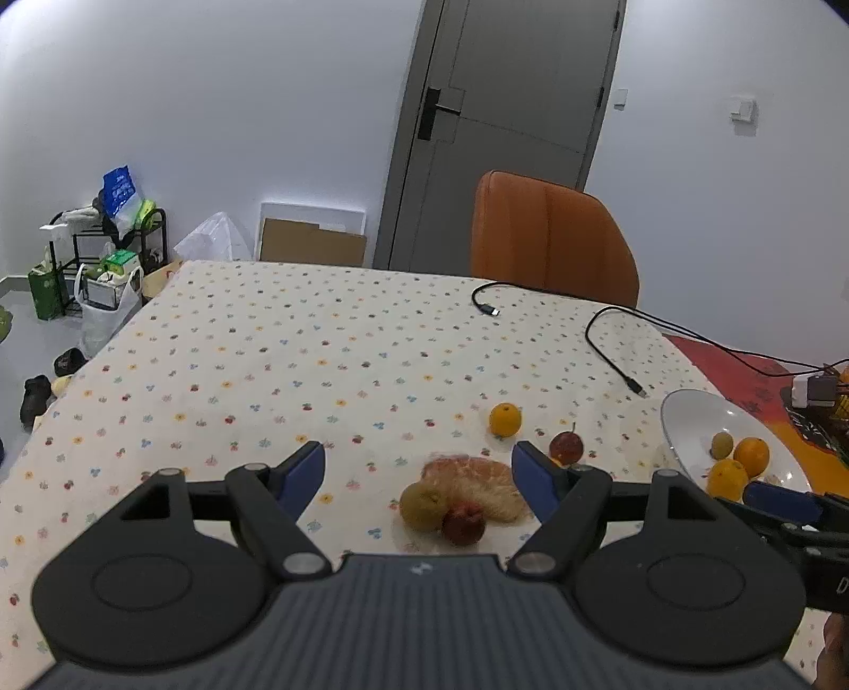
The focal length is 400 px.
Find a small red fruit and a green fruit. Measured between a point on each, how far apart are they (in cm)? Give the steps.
Small red fruit: pixel (463, 523), depth ≈ 19.8 cm
Green fruit: pixel (422, 504), depth ≈ 20.0 cm
Offset across the image ≈ 2.5 cm
Depth offset = 20.0 − 19.8 = 0.2 cm
Total distance = √(offset across the image² + depth offset²) = √(2.5² + 0.2²) = 2.5 cm
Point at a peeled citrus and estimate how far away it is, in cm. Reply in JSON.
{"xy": [475, 485], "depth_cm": 22.3}
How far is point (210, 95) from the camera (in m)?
1.205
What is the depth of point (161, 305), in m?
0.341
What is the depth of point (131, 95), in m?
1.094
